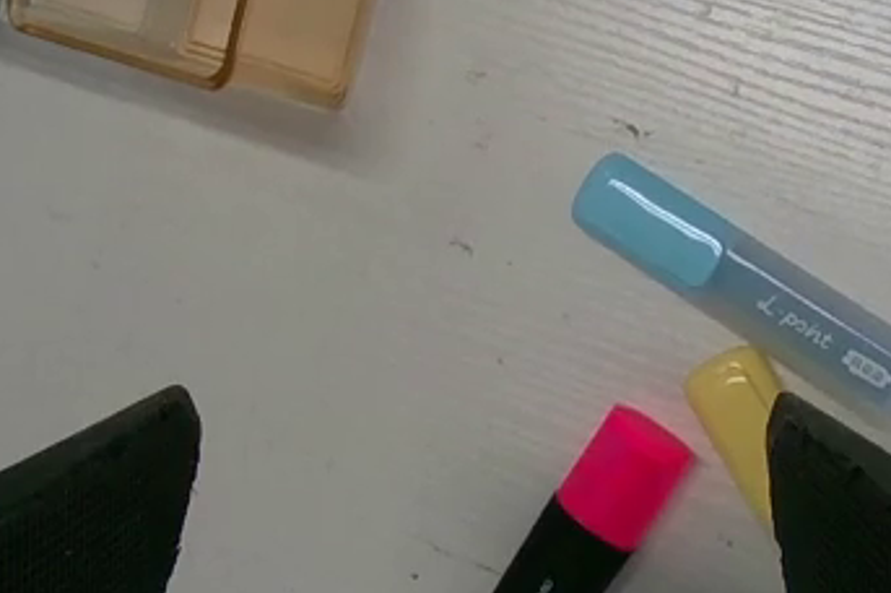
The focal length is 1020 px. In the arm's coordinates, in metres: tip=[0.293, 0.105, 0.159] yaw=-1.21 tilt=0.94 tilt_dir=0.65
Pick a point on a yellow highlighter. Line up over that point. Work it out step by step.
Yellow highlighter: at (733, 391)
Where the gripper would land: (690, 362)
Offset right in the image ≈ 0.015 m
Offset up in the image ≈ -0.007 m
Image right, in the arm's axes = (cos(yaw), sin(yaw)) = (cos(-1.21), sin(-1.21)) = (0.353, -0.936)
Image up, in the arm's axes = (-sin(yaw), cos(yaw)) = (0.936, 0.353)
Move = offset right · image right + offset up · image up = 0.015 · (0.353, -0.936) + (-0.007) · (0.936, 0.353) = (-0.001, -0.017) m
Target = tip + move = (0.293, 0.105) + (-0.001, -0.017) = (0.292, 0.088) m
Length of the move = √((-0.001)² + (-0.017)²) = 0.017 m
Lined up before moving (within 0.02 m)? 0.017 < 0.02, so yes
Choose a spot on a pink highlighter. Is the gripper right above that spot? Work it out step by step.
Pink highlighter: at (611, 500)
Where the gripper would land: (690, 362)
Offset right in the image ≈ -0.019 m
Offset up in the image ≈ -0.038 m
Image right, in the arm's axes = (cos(yaw), sin(yaw)) = (cos(-1.21), sin(-1.21)) = (0.353, -0.936)
Image up, in the arm's axes = (-sin(yaw), cos(yaw)) = (0.936, 0.353)
Move = offset right · image right + offset up · image up = -0.019 · (0.353, -0.936) + (-0.038) · (0.936, 0.353) = (-0.042, 0.004) m
Target = tip + move = (0.293, 0.105) + (-0.042, 0.004) = (0.251, 0.109) m
Length of the move = √((-0.042)² + 0.004²) = 0.042 m
Lined up (within 0.02 m)? 0.042 ≥ 0.02, so no
